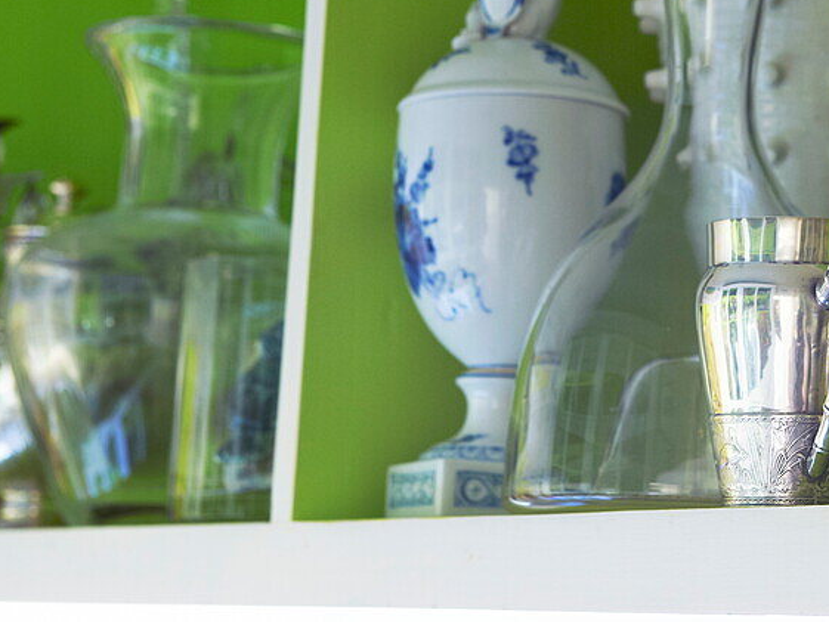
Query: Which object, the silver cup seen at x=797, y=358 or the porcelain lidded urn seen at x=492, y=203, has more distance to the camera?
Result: The porcelain lidded urn.
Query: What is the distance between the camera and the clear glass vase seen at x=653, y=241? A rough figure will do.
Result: 1.3 m.
